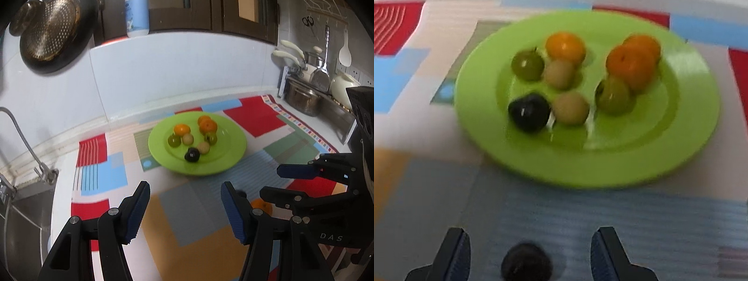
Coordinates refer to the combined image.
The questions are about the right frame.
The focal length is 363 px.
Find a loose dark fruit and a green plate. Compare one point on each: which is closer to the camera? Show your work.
Loose dark fruit: pixel (525, 265), depth ≈ 18.5 cm
Green plate: pixel (693, 100), depth ≈ 26.8 cm
Comparison: 18.5 < 26.8
Answer: loose dark fruit
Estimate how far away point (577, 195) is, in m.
0.238
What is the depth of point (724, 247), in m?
0.200
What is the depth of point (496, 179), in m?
0.252
